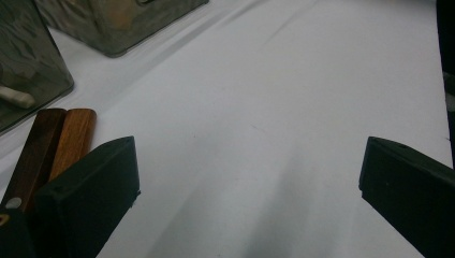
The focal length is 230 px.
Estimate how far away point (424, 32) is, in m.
0.288
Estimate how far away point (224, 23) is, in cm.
24.9
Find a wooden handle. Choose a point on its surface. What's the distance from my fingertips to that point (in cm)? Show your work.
Where the fingertips would meet: at (247, 144), depth ≈ 11.4 cm
Wooden handle: at (32, 170), depth ≈ 11.9 cm
Forward = object depth - fingertip depth = 11.9 - 11.4 = 0.5 cm
Right of the fingertips ≈ -11.0 cm
Down from the fingertips ≈ 1.4 cm
Distance = √(forward² + right² + down²) = √(0.5² + (-11.0)² + 1.4²) = 11.1 cm
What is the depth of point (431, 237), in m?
0.062
